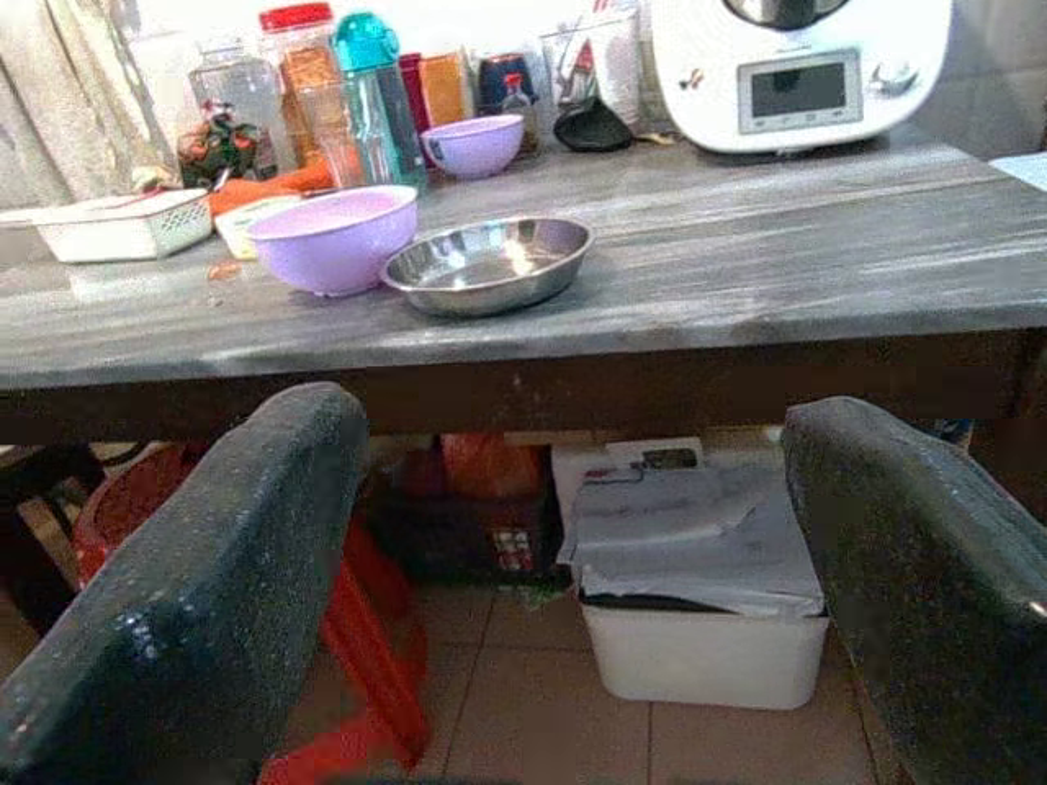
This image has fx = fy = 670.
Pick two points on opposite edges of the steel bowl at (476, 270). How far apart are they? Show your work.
True size ≈ 13.3 cm
Opposite edges: (391, 287), (590, 248)
Size in pixels = √((590 - 391)² + (287 - 248)²) = 203 px
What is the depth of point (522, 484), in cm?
108.0
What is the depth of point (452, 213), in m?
0.702
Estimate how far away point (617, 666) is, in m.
0.905
